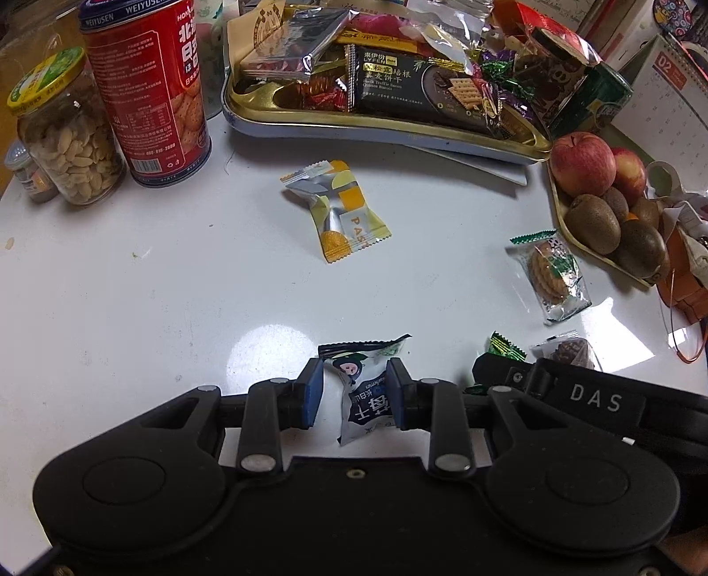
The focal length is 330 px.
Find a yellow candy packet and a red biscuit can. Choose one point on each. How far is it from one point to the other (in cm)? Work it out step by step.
Yellow candy packet: pixel (339, 211), depth ≈ 22.2 cm
Red biscuit can: pixel (148, 89), depth ≈ 14.2 cm
Offset in the image plane ≈ 13.2 cm
Depth offset = 22.2 - 14.2 = 8.0 cm
Total distance = √(offset in the image plane² + depth offset²) = √(13.2² + 8.0²) = 15.4 cm
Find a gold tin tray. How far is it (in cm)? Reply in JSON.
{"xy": [381, 126], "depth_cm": 22.1}
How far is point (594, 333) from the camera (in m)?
0.252
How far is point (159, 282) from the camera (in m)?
0.194
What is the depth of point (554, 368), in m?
0.110
